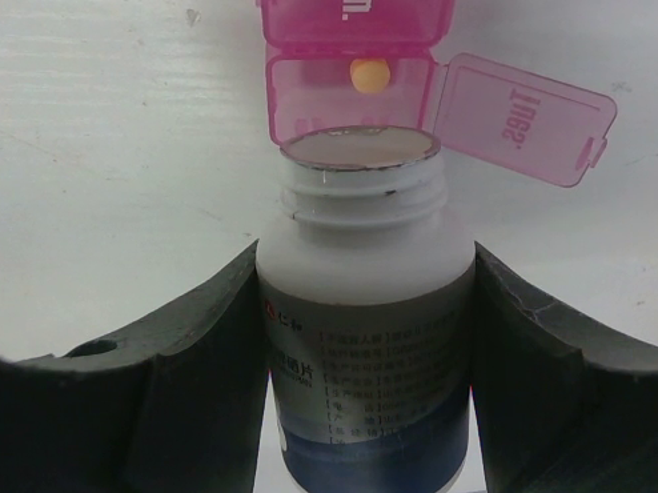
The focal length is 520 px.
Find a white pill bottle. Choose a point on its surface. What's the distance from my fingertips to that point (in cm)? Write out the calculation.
Where the fingertips would meet: pixel (370, 250), depth ≈ 14.9 cm
White pill bottle: pixel (366, 261), depth ≈ 9.8 cm
Ahead = object depth − fingertip depth = 9.8 − 14.9 = -5.1 cm
Right of the fingertips ≈ 0.0 cm
Down from the fingertips ≈ -0.3 cm
Straight-line distance = √(ahead² + right² + down²) = √((-5.1)² + 0.0² + (-0.3)²) = 5.1 cm
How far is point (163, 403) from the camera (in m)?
0.064
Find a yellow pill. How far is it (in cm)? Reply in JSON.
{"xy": [369, 72], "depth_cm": 11.5}
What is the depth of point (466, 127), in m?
0.125
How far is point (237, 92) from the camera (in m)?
0.140
